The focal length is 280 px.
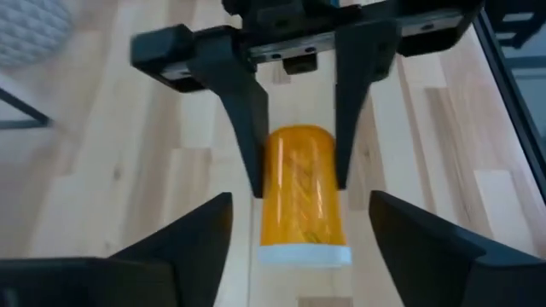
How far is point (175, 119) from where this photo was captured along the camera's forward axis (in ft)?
1.04

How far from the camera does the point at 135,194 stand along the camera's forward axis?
28.3 centimetres

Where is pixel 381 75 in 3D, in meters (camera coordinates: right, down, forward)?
(0.064, -0.048, 0.165)

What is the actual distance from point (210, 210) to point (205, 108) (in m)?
0.25

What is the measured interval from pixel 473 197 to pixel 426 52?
167mm

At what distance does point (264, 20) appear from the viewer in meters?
0.15

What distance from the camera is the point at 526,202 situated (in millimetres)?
255

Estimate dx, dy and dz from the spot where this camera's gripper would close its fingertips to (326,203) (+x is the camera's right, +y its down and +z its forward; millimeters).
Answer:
(14, 3, 20)

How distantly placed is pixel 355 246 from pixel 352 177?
6.6 centimetres

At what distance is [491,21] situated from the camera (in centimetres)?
48.3

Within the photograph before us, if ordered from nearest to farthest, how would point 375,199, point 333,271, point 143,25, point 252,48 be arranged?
point 375,199
point 252,48
point 333,271
point 143,25

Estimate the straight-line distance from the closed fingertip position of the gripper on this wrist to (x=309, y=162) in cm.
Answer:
3.1

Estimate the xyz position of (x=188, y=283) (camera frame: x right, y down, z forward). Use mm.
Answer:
(-21, 31, 66)

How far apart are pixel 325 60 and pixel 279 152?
0.23 m

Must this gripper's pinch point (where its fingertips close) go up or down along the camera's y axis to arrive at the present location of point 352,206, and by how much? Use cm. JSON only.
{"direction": "down", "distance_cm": 3.0}

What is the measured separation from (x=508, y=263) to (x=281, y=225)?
0.282ft

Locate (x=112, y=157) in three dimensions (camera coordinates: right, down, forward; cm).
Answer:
(-18.1, 0.1, 30.3)

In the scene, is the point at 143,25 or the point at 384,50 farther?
the point at 143,25

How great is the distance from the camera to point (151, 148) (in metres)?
0.30

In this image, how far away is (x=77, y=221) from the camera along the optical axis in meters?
0.28

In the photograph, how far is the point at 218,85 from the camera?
0.486 ft

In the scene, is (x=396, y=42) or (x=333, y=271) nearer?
(x=396, y=42)

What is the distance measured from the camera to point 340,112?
137mm

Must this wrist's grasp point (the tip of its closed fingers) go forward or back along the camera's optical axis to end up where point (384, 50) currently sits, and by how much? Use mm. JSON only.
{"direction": "forward", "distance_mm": 26}

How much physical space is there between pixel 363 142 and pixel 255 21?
18.6 cm

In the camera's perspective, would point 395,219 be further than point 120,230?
No

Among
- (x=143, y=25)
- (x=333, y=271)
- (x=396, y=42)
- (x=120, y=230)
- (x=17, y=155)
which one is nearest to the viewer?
(x=396, y=42)
